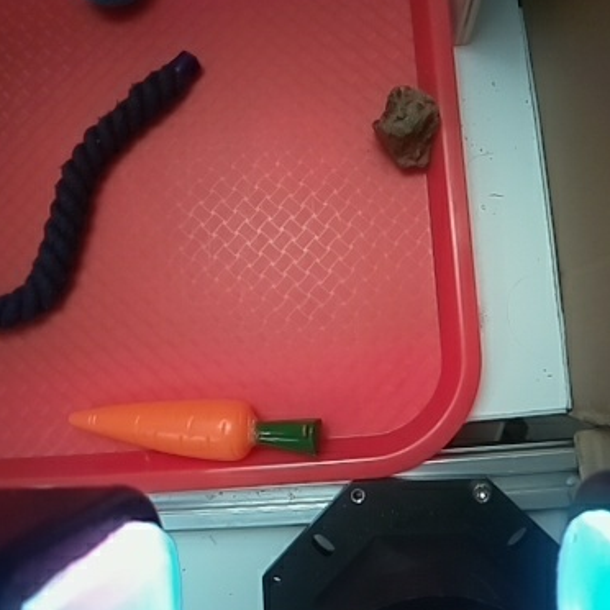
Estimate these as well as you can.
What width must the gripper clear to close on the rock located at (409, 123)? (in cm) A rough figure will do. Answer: 3 centimetres
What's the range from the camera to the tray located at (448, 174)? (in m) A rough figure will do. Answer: 0.27 metres
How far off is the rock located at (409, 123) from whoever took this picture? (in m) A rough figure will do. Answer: 0.25 metres
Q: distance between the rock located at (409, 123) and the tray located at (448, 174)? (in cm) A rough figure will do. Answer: 3 centimetres
